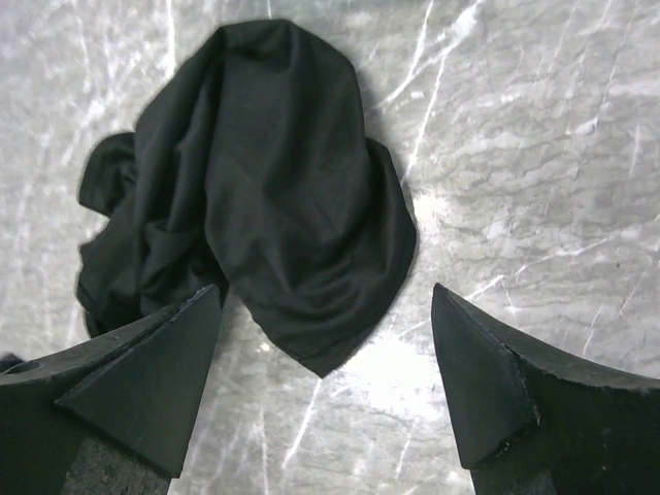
* **gripper approach offset of the black cloth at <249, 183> (cm):** 12.7
* **the black cloth left/right of gripper:** left
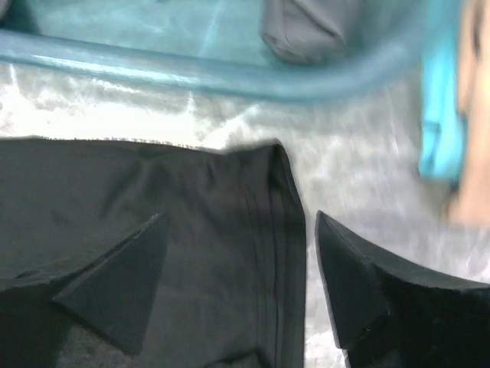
* **gripper approach offset of the teal tub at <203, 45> (cm):** 13.3
* **the teal tub left/right of gripper:** left
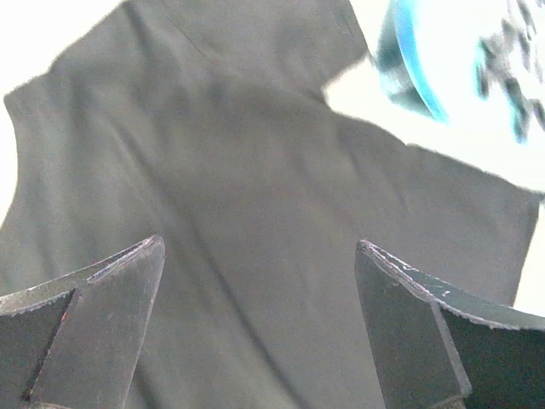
* **gripper approach offset of the black cloth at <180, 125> (cm):** 12.9
* **the black cloth left/right of gripper:** left
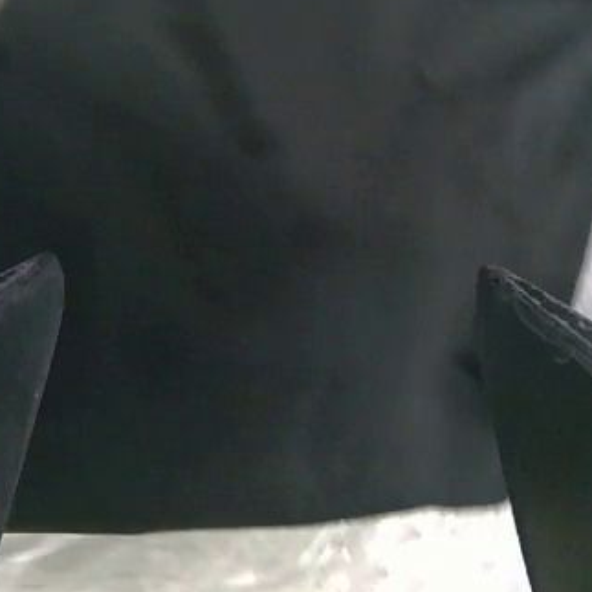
* **gripper approach offset of the black cloth at <274, 96> (cm):** 8.2
